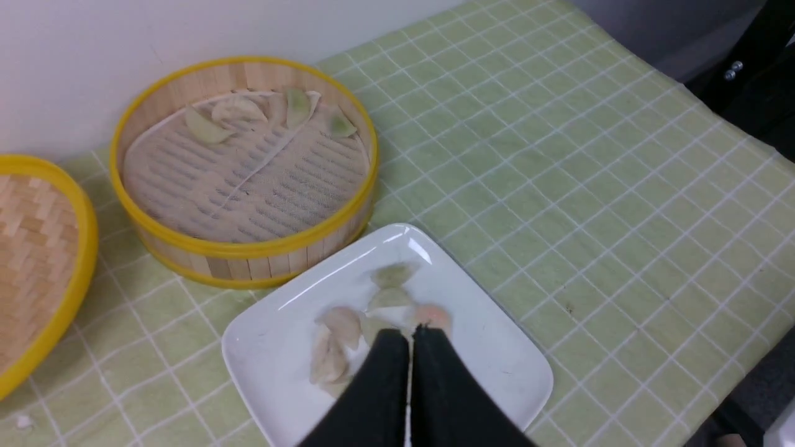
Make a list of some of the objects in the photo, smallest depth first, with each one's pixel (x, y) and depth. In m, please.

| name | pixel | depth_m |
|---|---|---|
| round bamboo steamer basket | [49, 237] | 0.496 |
| dumpling | [328, 362] | 0.497 |
| white rectangular tray | [266, 348] | 0.503 |
| round bamboo steamer basket | [273, 262] | 0.516 |
| dumpling | [343, 323] | 0.525 |
| dumpling | [432, 316] | 0.538 |
| dumpling | [397, 296] | 0.549 |
| dumpling | [395, 275] | 0.559 |
| dumpling | [205, 130] | 0.598 |
| dumpling | [238, 107] | 0.616 |
| dumpling | [299, 110] | 0.623 |
| dumpling | [277, 104] | 0.626 |
| dumpling | [340, 126] | 0.626 |

